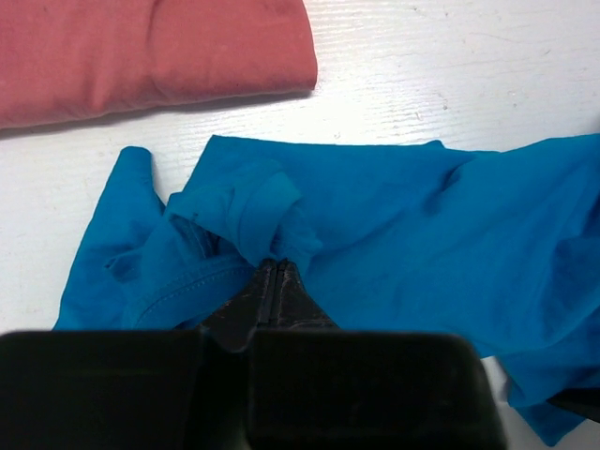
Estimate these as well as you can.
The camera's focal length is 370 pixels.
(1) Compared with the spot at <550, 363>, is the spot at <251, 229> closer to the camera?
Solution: yes
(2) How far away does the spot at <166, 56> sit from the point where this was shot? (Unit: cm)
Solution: 18.0cm
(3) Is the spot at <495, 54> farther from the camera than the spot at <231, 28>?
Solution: yes
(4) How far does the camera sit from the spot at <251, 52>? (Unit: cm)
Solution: 18.9cm
